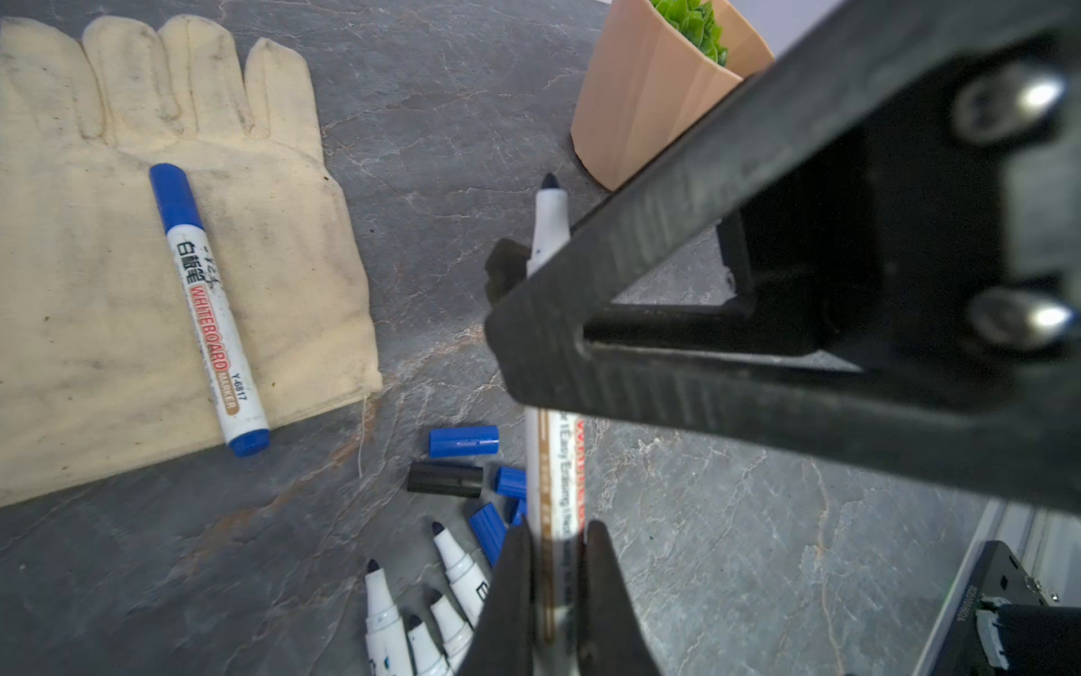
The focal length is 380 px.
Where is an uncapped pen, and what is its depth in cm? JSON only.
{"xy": [553, 462], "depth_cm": 8.2}
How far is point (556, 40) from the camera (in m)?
0.427
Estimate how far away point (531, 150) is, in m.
0.326
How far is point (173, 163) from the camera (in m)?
0.194
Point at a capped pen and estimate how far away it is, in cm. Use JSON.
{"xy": [208, 310], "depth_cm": 16.2}
